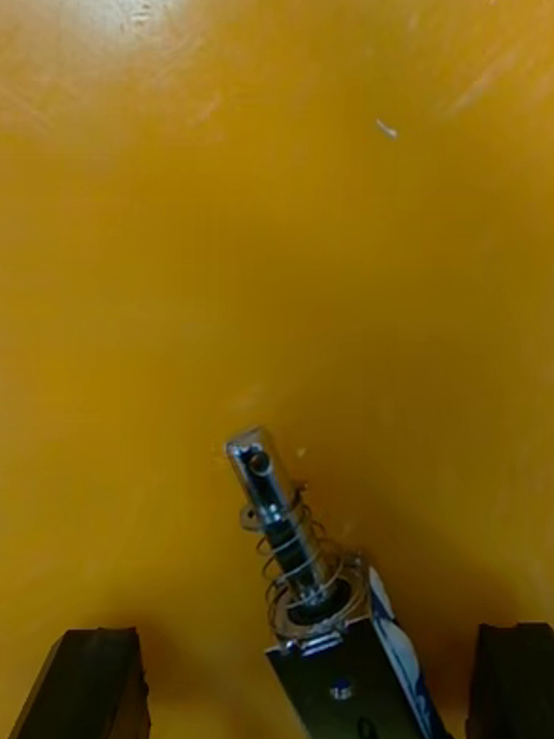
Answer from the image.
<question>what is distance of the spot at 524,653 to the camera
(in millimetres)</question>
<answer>93 mm</answer>
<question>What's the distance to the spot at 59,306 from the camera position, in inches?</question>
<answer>3.6 in</answer>
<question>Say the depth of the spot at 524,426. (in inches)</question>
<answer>3.7 in</answer>
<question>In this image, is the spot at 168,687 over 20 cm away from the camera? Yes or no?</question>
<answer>No</answer>
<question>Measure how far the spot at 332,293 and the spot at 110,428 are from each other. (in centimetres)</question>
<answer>3.4 cm</answer>
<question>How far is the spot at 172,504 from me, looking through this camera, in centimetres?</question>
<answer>10.1 cm</answer>
